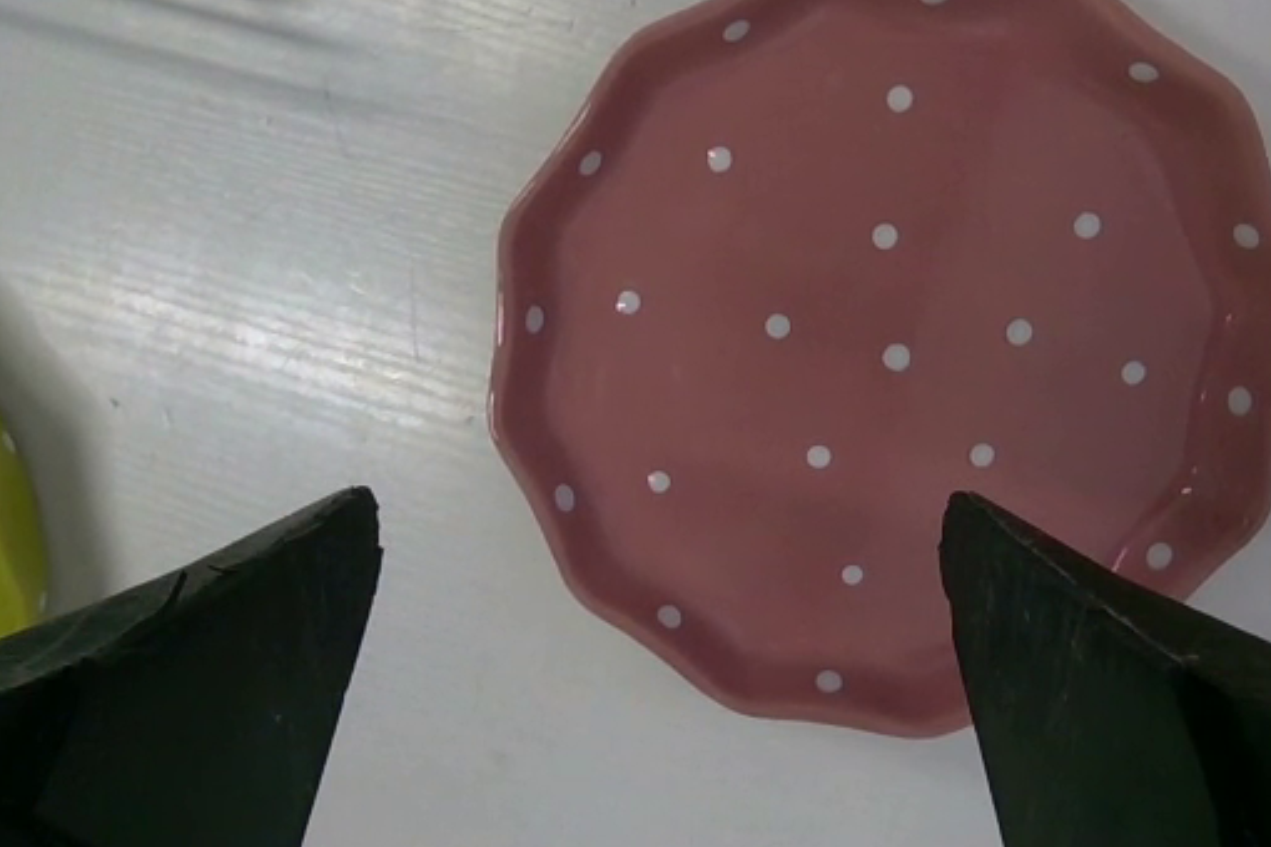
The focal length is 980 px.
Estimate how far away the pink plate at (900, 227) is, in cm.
23.4
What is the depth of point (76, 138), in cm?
26.4
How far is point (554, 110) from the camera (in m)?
0.25
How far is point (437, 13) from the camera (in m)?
0.25
